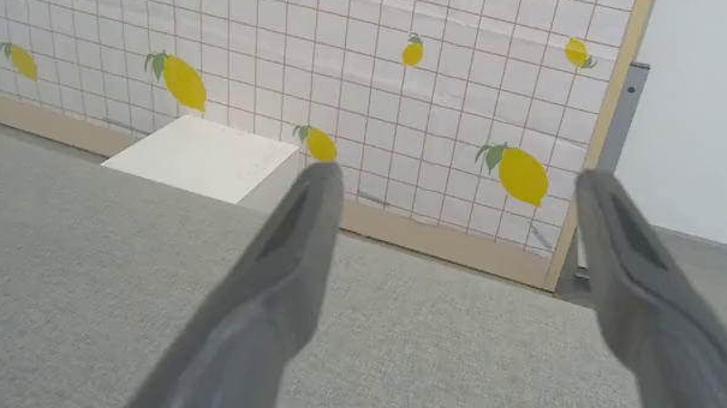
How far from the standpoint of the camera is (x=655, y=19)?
34.80 inches

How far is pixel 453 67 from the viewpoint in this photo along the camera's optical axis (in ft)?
2.830

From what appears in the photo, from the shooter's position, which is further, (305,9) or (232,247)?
(305,9)

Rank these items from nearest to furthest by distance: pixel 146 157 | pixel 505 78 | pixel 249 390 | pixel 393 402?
pixel 249 390 < pixel 393 402 < pixel 505 78 < pixel 146 157

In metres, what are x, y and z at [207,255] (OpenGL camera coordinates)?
(-0.107, -0.034, -0.439)

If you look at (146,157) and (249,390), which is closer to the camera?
(249,390)

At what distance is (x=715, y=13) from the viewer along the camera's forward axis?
84.6 cm

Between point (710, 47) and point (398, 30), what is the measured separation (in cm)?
50.7

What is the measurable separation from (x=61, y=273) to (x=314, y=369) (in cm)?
17.4

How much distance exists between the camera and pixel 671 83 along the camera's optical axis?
0.926m

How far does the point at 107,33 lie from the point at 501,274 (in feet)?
2.618

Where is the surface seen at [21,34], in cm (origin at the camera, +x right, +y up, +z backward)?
(-62.5, 31.4, -112.9)

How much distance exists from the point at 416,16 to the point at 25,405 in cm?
68.6

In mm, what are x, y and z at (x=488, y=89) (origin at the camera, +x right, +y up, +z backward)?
(188, 170, -860)

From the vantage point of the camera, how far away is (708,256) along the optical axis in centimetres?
105.8

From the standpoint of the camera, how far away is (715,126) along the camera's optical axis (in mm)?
934

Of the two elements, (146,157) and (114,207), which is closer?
(114,207)

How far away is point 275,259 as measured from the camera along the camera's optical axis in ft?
0.296

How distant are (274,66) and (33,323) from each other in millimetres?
674

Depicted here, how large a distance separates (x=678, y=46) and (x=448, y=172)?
429 mm

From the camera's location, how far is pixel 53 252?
1.370 ft

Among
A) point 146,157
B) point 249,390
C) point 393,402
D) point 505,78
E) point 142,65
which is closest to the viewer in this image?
point 249,390

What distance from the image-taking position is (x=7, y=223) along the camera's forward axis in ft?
1.446
